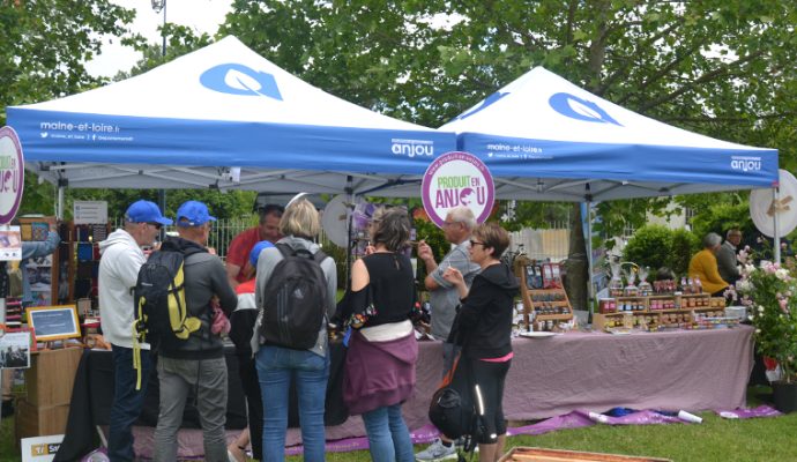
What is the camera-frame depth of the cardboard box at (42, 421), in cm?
452.3
